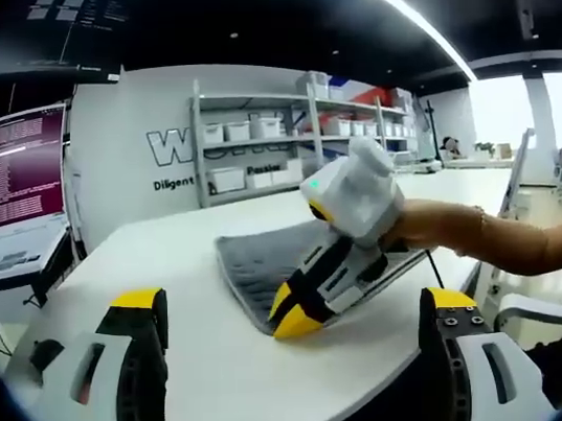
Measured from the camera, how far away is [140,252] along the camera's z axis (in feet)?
1.71

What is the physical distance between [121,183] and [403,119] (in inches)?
221.01

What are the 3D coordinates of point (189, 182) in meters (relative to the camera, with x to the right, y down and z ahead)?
(-1.177, -0.348, 2.683)

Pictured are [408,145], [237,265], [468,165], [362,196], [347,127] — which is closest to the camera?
[362,196]

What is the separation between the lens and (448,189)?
2.454 ft

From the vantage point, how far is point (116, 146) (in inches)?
82.56

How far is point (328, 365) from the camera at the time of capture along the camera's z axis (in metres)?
0.16

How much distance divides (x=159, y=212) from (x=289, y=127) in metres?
2.26

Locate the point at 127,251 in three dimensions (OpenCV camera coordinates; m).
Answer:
(-0.454, 0.128, 0.535)

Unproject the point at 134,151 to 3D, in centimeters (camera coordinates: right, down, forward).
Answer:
(-183.5, -68.5, 225.8)

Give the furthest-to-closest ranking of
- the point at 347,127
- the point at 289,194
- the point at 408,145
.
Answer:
the point at 408,145, the point at 347,127, the point at 289,194

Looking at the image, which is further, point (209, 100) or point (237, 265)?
point (209, 100)

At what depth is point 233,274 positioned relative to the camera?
34.6 centimetres

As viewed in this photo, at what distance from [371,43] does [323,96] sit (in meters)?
1.25

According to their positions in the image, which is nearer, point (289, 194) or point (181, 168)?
point (289, 194)

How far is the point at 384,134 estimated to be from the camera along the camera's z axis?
11.164ft

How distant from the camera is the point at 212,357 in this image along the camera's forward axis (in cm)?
17.7

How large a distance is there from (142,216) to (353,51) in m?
3.94

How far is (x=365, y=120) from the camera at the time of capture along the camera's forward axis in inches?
160.47

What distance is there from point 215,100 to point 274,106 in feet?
3.34

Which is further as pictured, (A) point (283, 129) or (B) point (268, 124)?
(A) point (283, 129)

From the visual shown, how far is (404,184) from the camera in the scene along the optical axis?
3.537 ft

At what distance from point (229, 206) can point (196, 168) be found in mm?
1802
